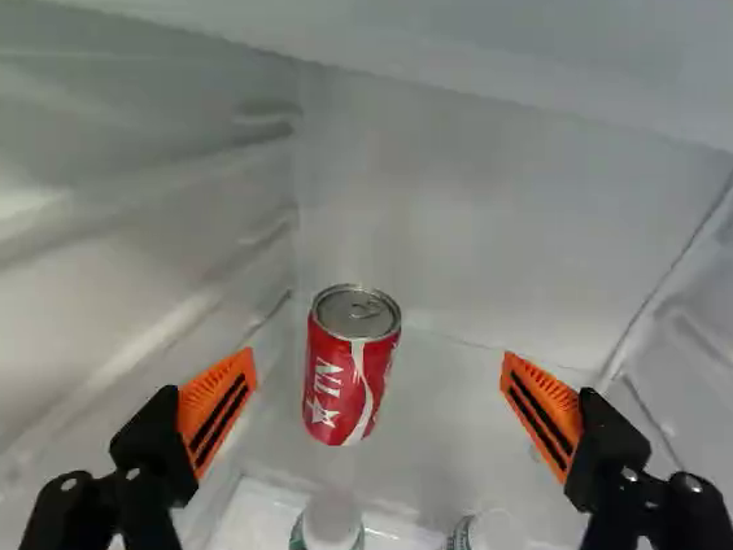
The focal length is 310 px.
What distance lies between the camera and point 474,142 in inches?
10.71

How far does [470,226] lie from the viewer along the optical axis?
0.300 meters

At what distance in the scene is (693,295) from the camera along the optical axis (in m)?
0.256

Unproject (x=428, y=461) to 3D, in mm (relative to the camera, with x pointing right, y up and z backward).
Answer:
(77, -229, -366)

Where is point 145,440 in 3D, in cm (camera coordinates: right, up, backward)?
(-7.8, -5.9, -11.1)

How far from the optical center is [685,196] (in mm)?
246

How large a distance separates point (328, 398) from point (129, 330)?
112 millimetres

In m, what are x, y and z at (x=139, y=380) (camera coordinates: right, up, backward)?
(-0.124, -0.058, -0.172)

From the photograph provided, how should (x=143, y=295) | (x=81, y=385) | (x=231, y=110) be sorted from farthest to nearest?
(x=231, y=110) > (x=143, y=295) > (x=81, y=385)

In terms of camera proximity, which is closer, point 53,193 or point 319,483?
point 53,193

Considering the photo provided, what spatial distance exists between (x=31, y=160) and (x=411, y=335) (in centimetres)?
32.8

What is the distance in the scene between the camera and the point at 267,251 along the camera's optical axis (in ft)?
0.946

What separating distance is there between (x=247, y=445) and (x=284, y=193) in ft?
0.907

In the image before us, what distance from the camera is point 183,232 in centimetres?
18.1

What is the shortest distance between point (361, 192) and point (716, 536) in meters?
0.302

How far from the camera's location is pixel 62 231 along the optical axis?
0.119 m

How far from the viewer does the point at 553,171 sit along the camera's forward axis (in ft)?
0.870

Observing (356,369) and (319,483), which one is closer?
(356,369)

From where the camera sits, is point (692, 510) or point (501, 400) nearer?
point (692, 510)

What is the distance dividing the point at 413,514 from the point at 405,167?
371 millimetres

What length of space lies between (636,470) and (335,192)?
0.294 m

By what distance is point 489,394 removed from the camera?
0.378 m

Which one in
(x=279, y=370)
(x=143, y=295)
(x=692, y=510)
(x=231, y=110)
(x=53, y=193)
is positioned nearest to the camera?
(x=692, y=510)
